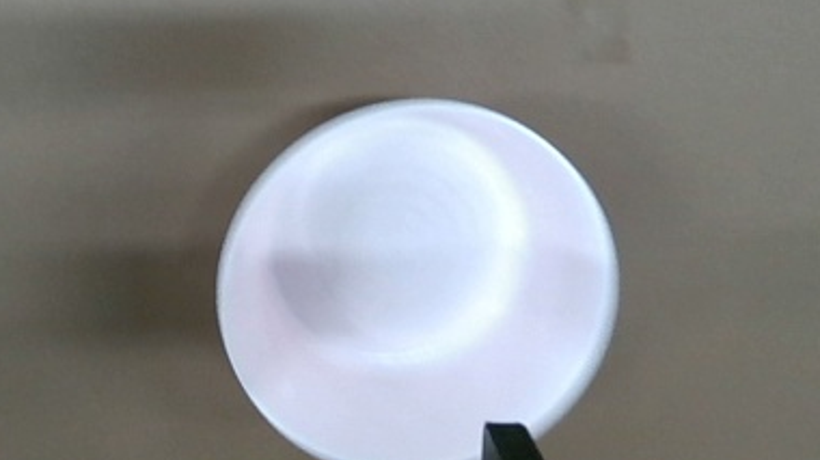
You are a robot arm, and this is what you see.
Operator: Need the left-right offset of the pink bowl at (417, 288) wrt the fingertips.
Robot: Right: 55mm
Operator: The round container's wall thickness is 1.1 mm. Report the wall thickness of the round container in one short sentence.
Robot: The round container's wall is 1.1 mm thick.
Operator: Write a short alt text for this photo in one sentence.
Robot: A pale, round, bowl-like container sits on a plain brownish surface, seen from above.
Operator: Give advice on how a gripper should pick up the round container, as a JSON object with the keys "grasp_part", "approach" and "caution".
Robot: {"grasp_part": "rim", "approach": "from above, with one jaw inside the wall and one outside", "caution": "grip gently and keep it level to avoid tipping it"}
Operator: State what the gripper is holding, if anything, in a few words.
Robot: Nothing that can be seen
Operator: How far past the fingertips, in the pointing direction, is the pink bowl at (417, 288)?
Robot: 133mm
